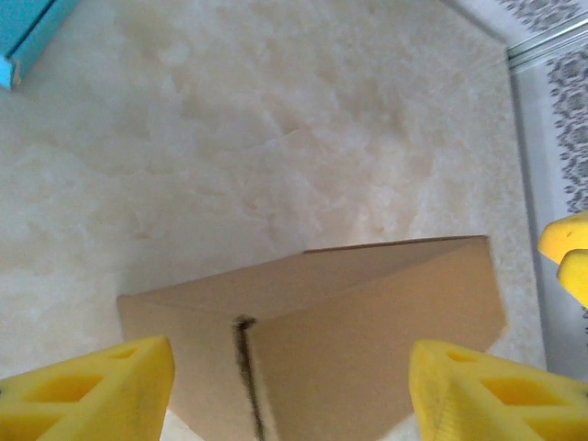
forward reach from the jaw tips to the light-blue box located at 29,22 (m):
0.142
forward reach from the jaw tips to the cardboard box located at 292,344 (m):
0.014
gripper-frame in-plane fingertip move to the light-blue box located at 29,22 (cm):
left: 13.6 / up: 8.4
